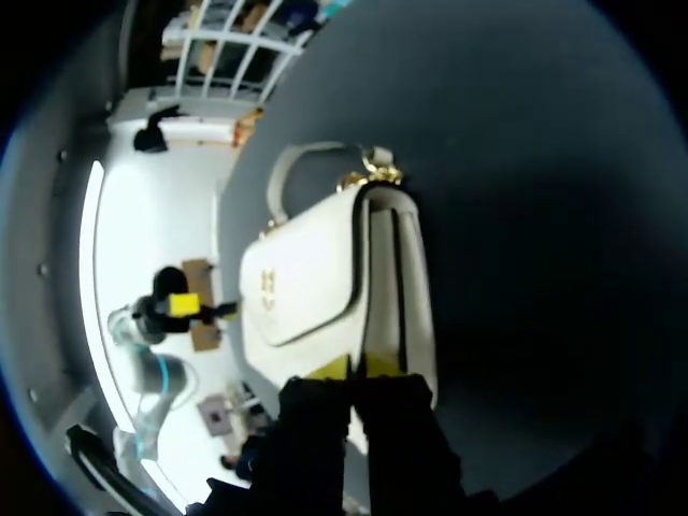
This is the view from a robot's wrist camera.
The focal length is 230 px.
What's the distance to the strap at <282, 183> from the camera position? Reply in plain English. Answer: It's roughly 264 millimetres from the lens.
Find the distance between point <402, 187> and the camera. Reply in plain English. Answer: About 116 millimetres from the camera.
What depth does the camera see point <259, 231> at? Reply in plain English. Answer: Depth: 346 millimetres.
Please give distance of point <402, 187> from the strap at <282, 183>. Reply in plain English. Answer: I get 199 millimetres.
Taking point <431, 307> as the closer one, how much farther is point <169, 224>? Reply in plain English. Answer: Looks like 1783 millimetres.
